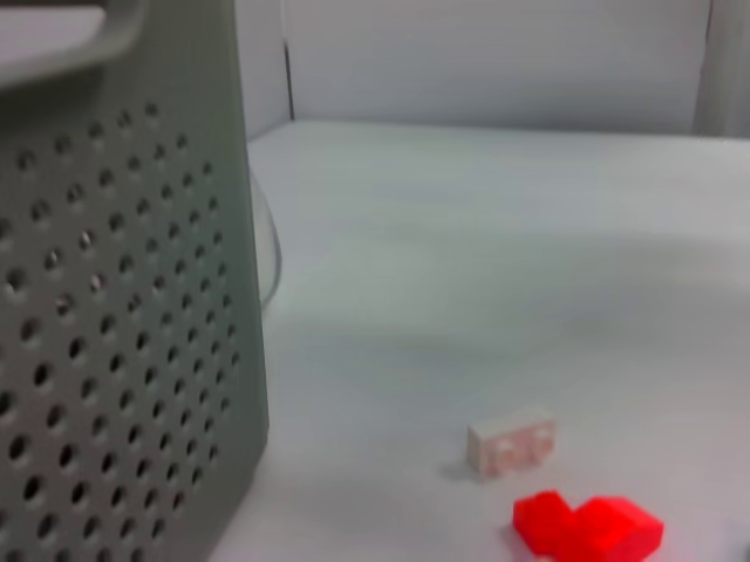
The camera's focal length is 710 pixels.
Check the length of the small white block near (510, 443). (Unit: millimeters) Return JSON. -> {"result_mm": 33}
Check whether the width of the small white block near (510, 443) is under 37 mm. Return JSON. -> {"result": true}
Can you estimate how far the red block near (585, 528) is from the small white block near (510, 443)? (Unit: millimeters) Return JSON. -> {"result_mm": 49}
